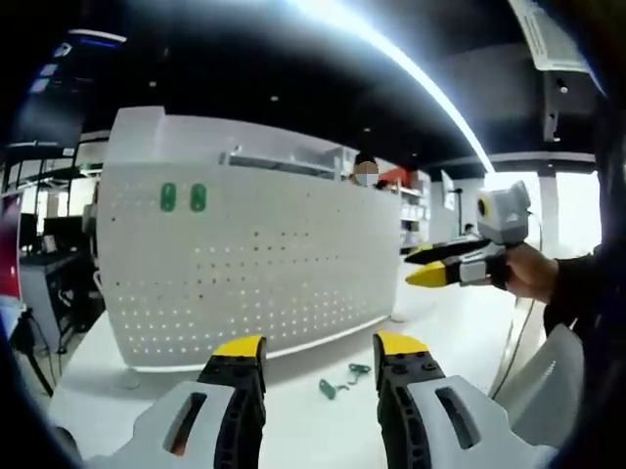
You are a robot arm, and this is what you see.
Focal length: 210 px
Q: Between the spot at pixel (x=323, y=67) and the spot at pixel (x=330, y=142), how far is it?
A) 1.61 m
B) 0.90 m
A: A
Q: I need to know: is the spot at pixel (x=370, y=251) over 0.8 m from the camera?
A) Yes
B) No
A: B
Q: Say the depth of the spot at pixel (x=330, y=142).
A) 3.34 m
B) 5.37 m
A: A
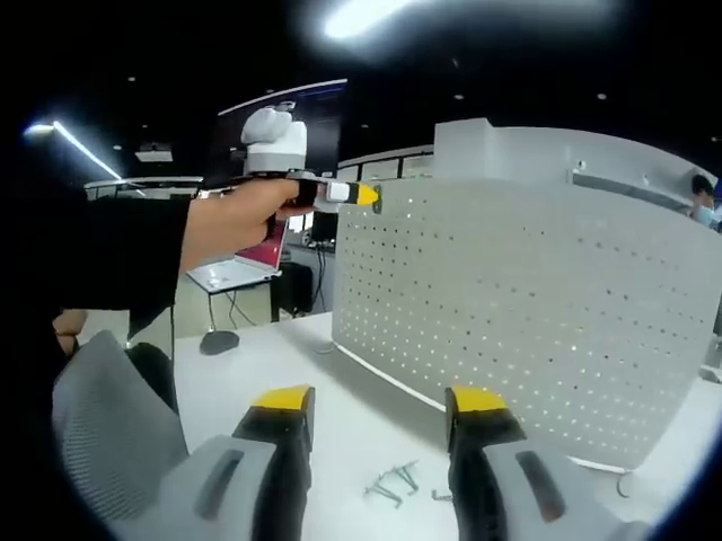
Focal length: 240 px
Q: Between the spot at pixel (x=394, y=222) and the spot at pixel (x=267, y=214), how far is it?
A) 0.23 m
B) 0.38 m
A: A
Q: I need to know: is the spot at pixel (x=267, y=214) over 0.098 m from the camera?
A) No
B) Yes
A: B
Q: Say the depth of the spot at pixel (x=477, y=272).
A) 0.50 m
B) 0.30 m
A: B
